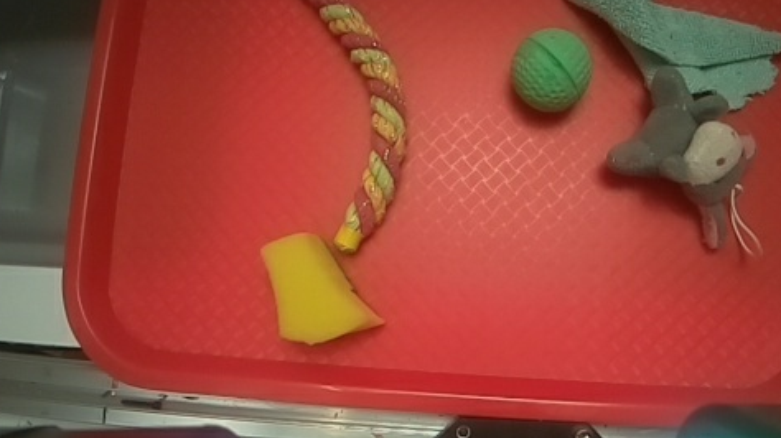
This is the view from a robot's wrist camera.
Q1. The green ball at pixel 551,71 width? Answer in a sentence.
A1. I'd put it at 0.039 m.

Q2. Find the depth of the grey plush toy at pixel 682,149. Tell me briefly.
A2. Roughly 0.258 m from the viewpoint.

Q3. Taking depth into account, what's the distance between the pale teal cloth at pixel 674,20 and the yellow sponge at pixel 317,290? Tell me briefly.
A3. About 0.231 m.

